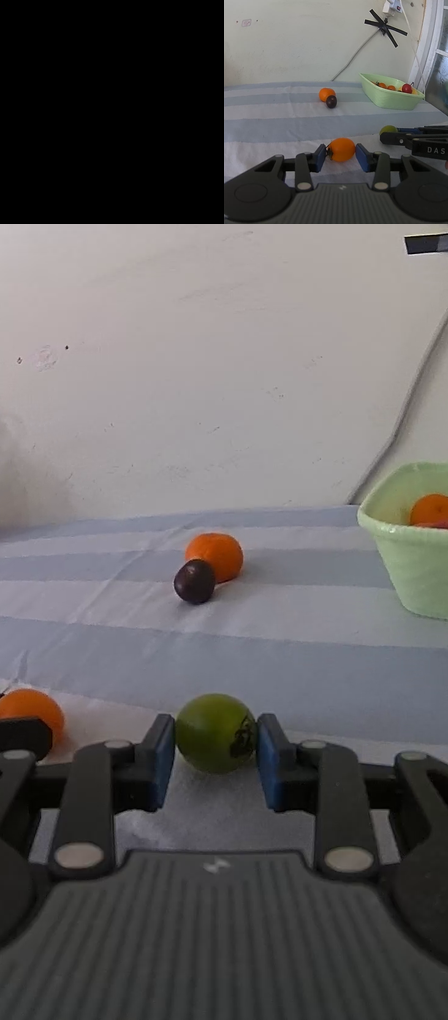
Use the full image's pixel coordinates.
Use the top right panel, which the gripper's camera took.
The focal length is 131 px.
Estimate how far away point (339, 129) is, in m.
0.219
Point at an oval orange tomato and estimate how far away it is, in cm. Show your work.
Location: (342, 149)
Endpoints: (341, 137), (341, 162)
Apparent size = 162 − 137 = 25 px
Actual size ≈ 3.0 cm
Distance = focal length × actual size ÷ apparent size = 131 × 3.0 ÷ 25 = 15.7 cm
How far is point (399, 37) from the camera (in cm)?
45.8
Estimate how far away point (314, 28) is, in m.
0.344
